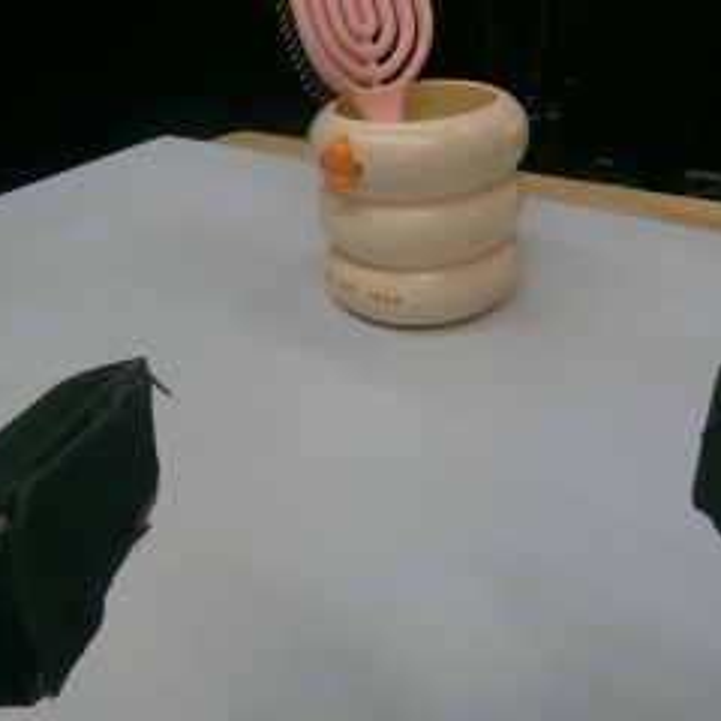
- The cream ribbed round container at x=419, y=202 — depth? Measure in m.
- Approx. 0.286 meters
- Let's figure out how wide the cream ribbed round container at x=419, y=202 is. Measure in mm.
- Approx. 94 millimeters
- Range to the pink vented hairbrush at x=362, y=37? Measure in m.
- Approx. 0.306 meters
